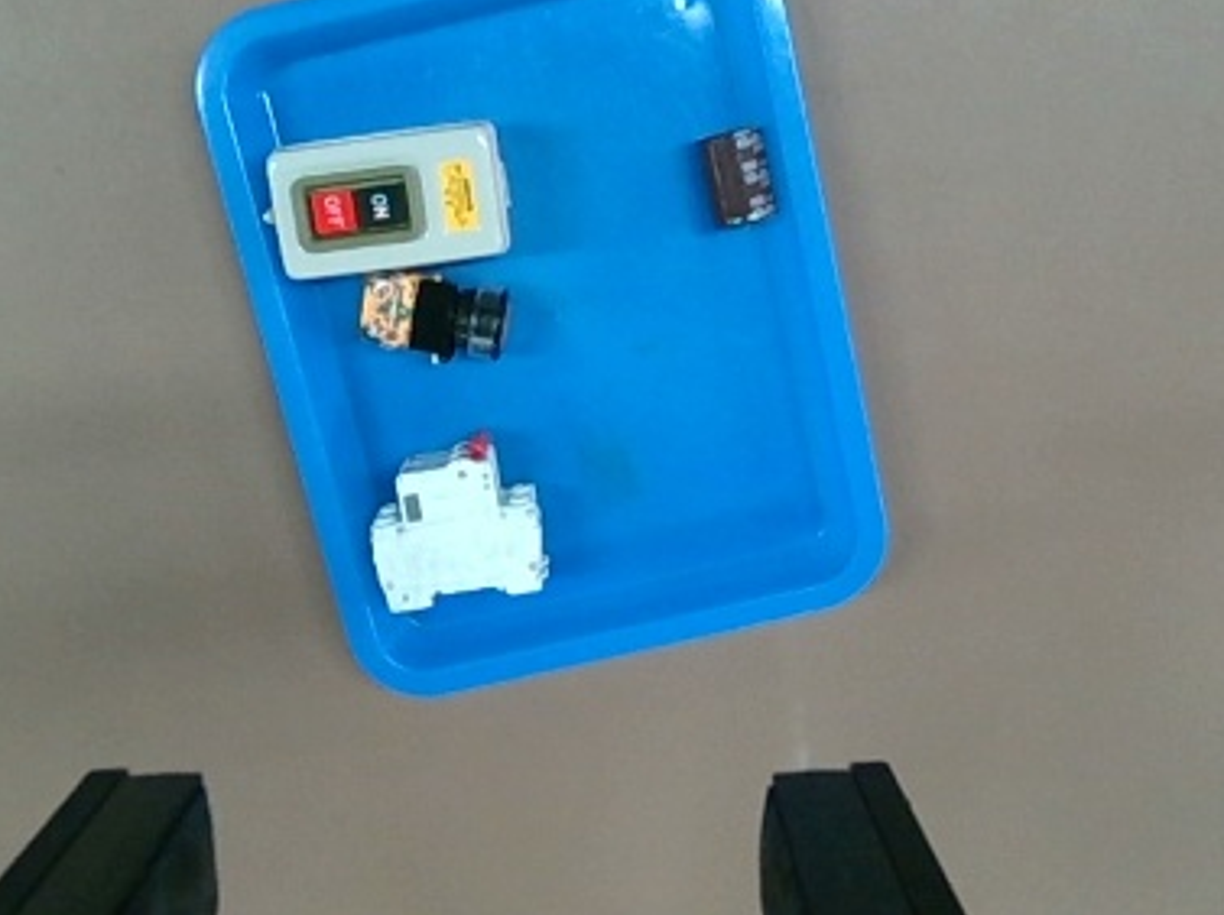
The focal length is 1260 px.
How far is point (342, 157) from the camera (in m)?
0.540
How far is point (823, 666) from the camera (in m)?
0.643
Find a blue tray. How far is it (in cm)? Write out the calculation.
Pixel: (670, 394)
Opposite edges: (272, 372), (828, 238)
Span in pixels = √((828 − 272)² + (372 − 238)²) = 572 px
Real span ≈ 26.2 cm
Depth = focal length × real span ÷ span in pixels = 1260 × 26.2 ÷ 572 = 57.7 cm
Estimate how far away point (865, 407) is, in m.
0.589
